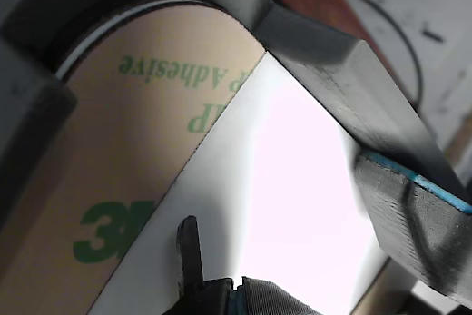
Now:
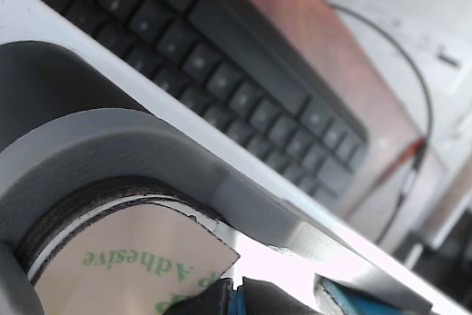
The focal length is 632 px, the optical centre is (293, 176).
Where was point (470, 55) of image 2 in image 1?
[454, 31]
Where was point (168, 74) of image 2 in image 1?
hidden
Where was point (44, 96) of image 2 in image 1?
out of view
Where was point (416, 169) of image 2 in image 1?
hidden
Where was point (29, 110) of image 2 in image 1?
out of view
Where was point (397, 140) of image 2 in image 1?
hidden
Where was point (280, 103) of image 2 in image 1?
hidden
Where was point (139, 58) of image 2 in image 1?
hidden
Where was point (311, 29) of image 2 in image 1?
out of view
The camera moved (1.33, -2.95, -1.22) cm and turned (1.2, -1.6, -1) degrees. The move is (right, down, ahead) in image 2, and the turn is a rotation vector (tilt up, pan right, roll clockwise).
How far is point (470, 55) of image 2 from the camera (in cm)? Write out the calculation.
In image 1: (454, 31)
Lens distortion: too large to triangulate
Estimated depth ~ 199.9 cm
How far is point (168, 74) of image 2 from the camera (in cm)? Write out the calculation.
In image 1: hidden, so can't triangulate
Estimated depth ~ 51.3 cm
